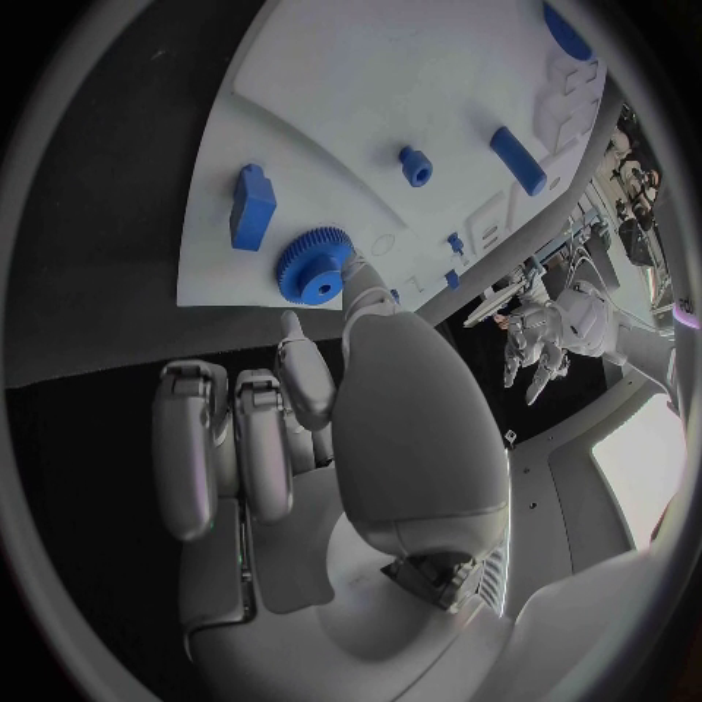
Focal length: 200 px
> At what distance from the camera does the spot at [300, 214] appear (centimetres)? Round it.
10 centimetres
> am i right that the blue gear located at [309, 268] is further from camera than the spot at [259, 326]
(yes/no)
No
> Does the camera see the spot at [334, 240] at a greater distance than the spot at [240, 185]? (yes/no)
Yes
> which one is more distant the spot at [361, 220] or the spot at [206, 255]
The spot at [361, 220]
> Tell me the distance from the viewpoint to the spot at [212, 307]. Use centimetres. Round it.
14 centimetres
